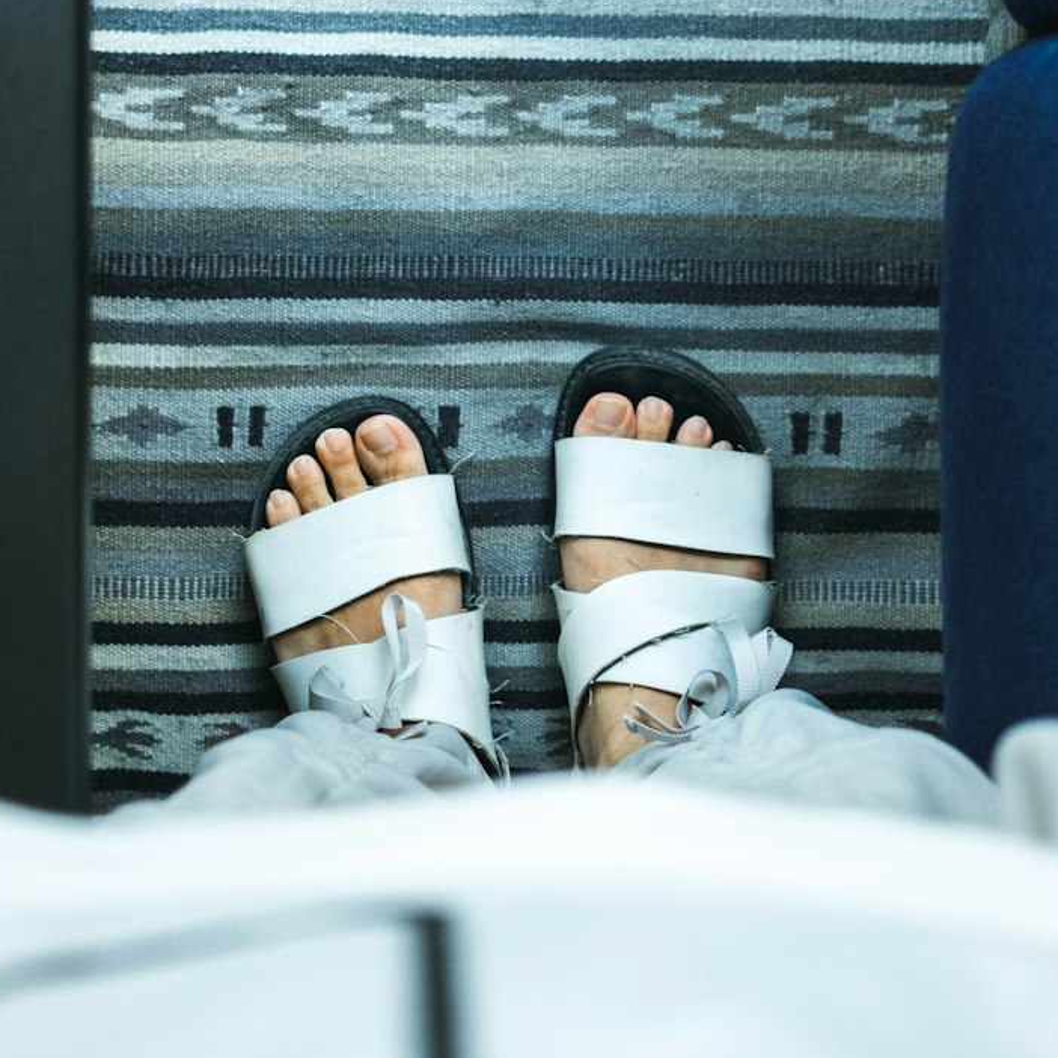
width across the white leather sandal @ x=675, y=513	10.7 centimetres
measured depth of the white leather sandal @ x=675, y=513	95.2 centimetres
